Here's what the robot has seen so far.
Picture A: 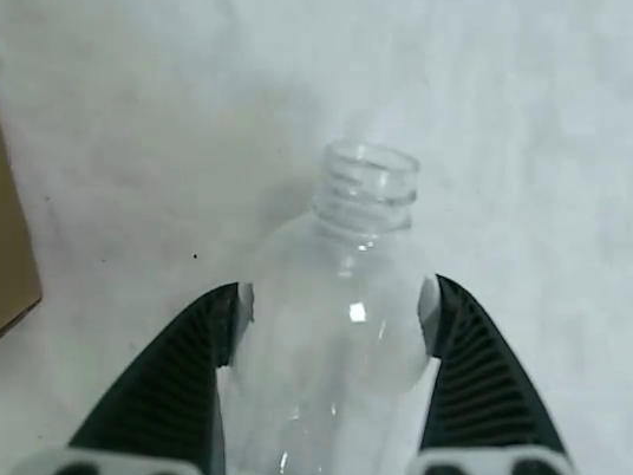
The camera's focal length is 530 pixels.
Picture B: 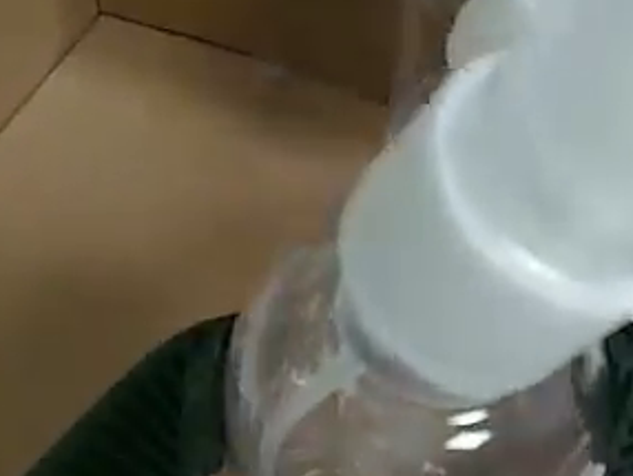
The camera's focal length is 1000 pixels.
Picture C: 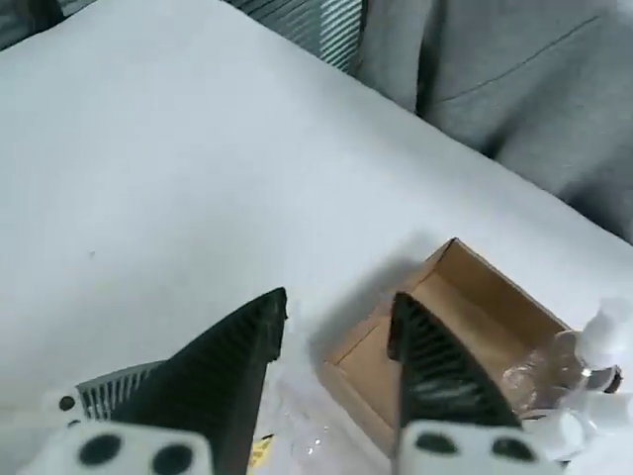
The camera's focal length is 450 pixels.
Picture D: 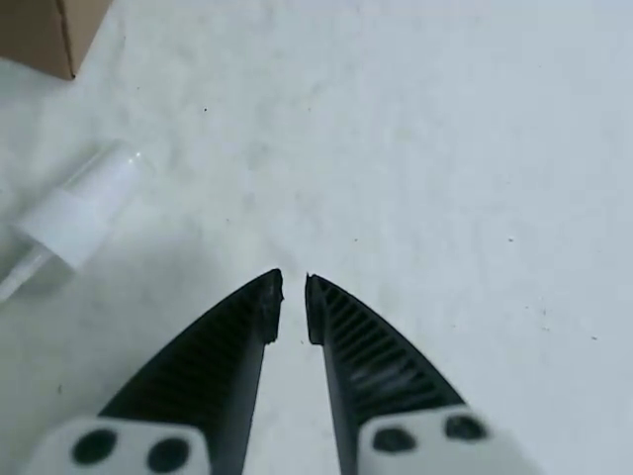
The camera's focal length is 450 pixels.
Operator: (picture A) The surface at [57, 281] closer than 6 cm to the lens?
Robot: No
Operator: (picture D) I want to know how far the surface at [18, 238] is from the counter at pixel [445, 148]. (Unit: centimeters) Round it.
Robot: Approximately 18 cm
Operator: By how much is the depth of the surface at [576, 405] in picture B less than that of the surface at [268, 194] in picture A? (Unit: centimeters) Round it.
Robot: 2 cm
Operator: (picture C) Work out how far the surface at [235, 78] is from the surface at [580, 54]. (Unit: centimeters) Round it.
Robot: Approximately 35 cm
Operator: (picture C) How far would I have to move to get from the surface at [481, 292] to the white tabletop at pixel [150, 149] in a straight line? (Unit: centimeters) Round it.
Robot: Approximately 36 cm
